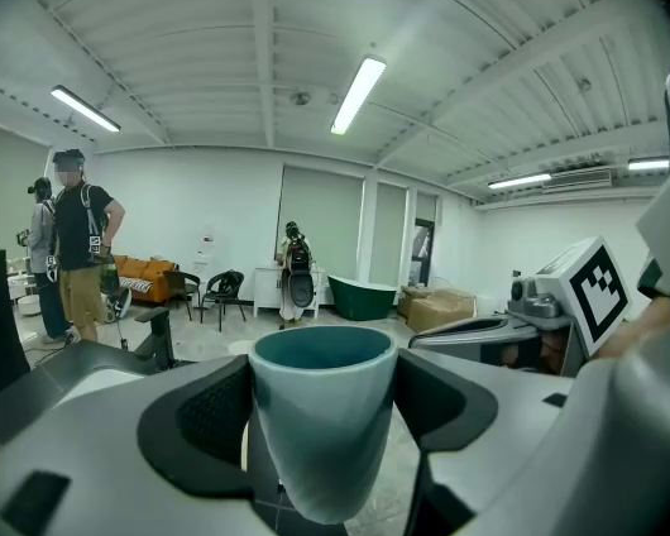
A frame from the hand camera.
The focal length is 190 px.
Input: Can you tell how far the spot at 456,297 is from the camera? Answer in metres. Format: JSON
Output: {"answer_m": 2.582}
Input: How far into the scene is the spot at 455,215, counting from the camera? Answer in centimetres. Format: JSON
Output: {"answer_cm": 407.8}
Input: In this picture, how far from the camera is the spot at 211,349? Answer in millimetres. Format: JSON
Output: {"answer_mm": 1631}
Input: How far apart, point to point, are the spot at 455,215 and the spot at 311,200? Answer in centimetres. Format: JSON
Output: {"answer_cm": 337.8}
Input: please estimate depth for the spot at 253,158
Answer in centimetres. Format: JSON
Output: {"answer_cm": 281.7}
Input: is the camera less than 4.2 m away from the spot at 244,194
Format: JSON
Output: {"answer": true}
